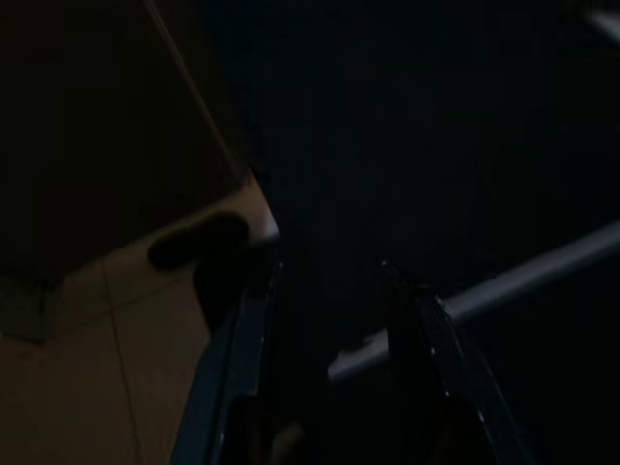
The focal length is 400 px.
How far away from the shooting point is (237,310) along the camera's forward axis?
81mm

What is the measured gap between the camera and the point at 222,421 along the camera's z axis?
0.205ft

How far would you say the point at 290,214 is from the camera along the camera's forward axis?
1.936ft

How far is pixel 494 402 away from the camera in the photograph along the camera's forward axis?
6.5 centimetres

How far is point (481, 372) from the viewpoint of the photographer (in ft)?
0.230

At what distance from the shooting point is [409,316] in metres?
0.085

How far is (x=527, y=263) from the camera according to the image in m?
0.503

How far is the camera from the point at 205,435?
0.201 feet

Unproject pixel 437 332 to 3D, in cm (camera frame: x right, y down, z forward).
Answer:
(2.4, 2.0, 7.6)

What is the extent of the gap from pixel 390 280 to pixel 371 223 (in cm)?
45.3

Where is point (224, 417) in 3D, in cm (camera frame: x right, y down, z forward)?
(-1.5, 3.0, 6.3)

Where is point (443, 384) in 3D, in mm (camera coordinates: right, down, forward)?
(22, 26, 68)

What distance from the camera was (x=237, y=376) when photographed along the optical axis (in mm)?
68
